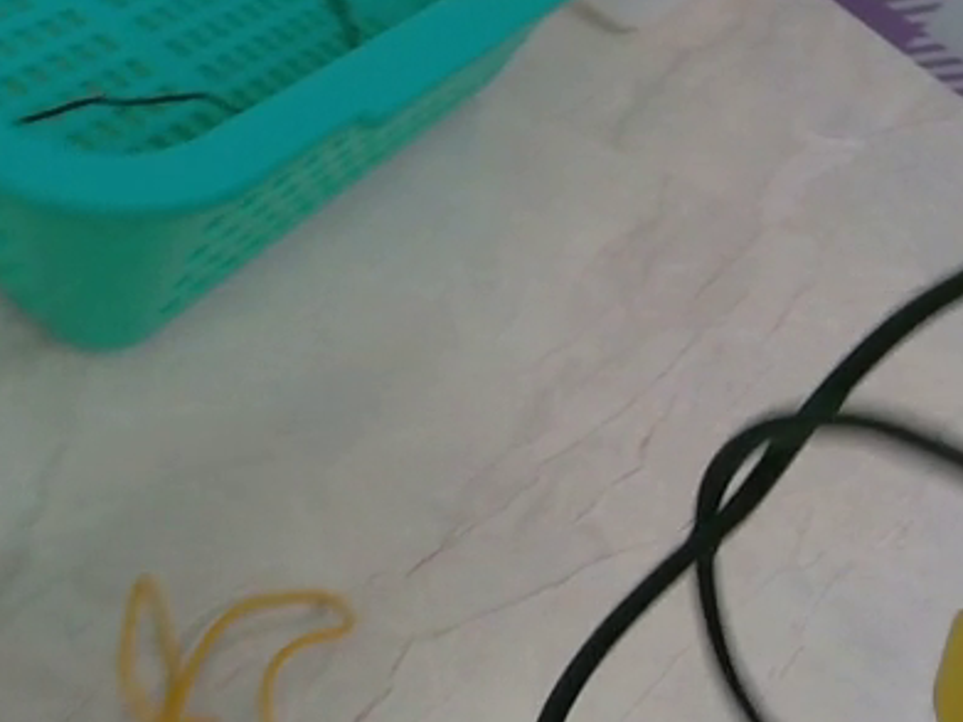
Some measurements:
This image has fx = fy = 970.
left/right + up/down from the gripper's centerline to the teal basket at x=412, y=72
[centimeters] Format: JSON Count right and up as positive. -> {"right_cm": -0.7, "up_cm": 2.9}
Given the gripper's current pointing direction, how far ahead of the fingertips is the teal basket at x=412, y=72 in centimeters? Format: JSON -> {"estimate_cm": 12.1}
